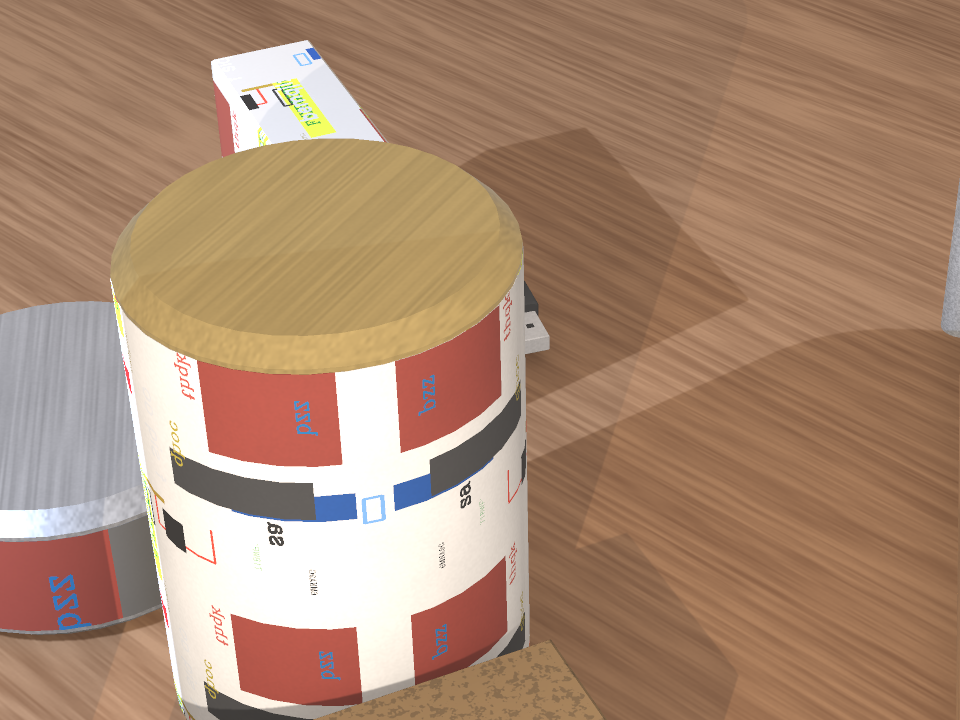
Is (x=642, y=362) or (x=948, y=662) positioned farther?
(x=642, y=362)

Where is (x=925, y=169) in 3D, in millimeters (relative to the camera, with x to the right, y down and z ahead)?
(129, -55, 589)

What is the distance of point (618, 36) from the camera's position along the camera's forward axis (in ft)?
2.172

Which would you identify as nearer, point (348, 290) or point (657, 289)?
point (348, 290)

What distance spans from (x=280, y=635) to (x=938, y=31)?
1.233ft

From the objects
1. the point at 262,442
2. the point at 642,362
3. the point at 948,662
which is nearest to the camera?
the point at 262,442

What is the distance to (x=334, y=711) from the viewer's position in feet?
1.253

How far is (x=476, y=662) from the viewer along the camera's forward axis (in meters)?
0.390

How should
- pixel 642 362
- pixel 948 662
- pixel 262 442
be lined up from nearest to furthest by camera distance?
pixel 262 442, pixel 948 662, pixel 642 362

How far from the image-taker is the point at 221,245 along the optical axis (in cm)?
36.0

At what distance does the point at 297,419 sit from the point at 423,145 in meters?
0.276

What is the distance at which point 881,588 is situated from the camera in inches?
17.50

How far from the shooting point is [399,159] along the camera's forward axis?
383 millimetres

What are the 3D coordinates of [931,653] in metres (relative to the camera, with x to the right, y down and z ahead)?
(0.095, 0.062, 0.428)

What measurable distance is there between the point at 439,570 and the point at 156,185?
0.838 feet

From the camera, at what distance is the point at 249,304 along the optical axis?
344 mm

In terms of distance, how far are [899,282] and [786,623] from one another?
138 mm

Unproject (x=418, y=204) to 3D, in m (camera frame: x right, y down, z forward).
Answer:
(-0.011, -0.028, 0.369)

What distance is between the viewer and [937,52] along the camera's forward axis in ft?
2.123

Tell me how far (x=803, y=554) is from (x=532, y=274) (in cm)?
13.0

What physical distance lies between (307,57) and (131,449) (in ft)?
0.394

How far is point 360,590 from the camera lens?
0.365 meters

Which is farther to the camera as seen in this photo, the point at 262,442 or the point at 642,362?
the point at 642,362
